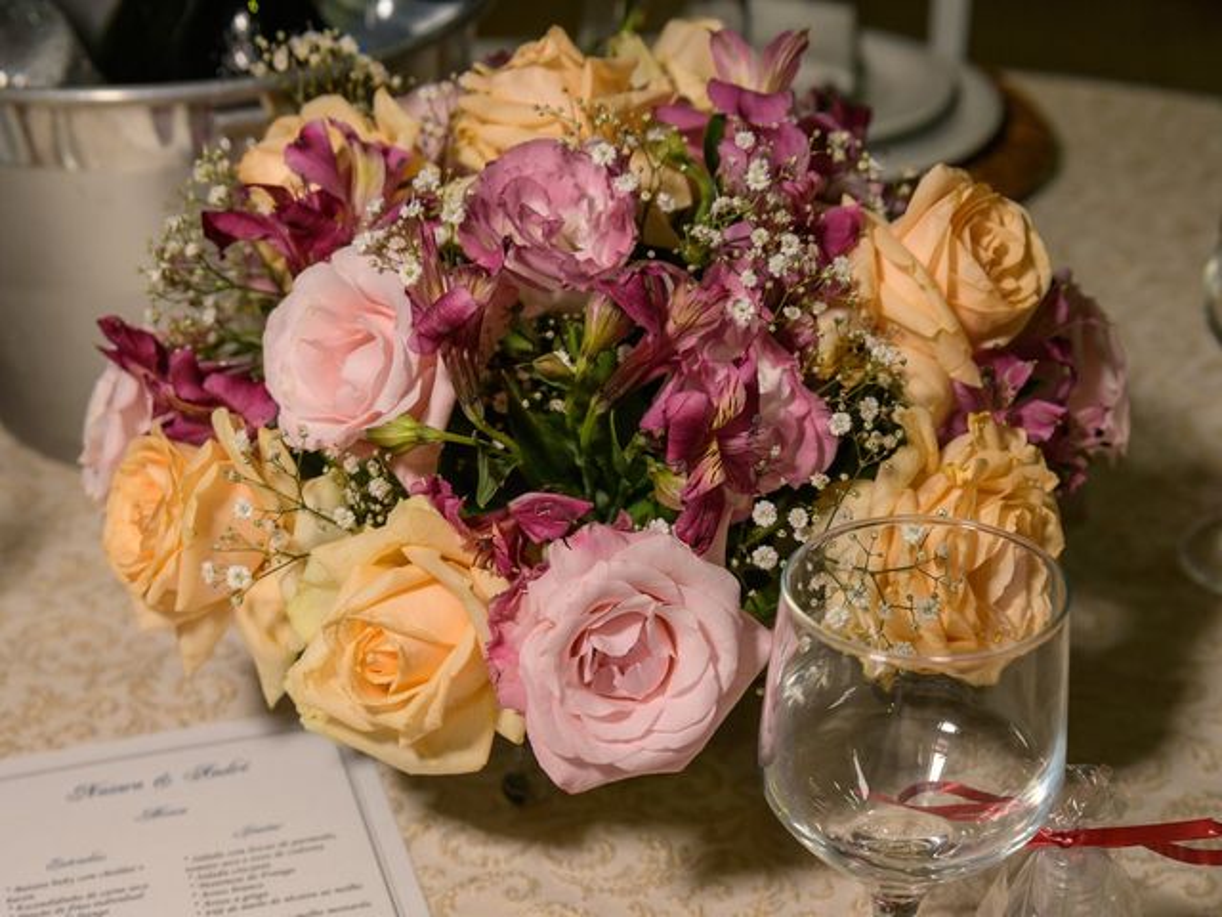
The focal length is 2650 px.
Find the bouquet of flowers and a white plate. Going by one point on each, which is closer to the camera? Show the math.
Bouquet of flowers: pixel (564, 388), depth ≈ 82.0 cm
White plate: pixel (946, 130), depth ≈ 133.3 cm
Compare the depths: 82.0 < 133.3
Closer: bouquet of flowers
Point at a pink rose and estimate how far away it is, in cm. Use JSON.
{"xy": [629, 656], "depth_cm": 78.0}
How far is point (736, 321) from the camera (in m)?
0.81
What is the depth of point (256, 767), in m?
0.93
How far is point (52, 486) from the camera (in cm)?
111.6
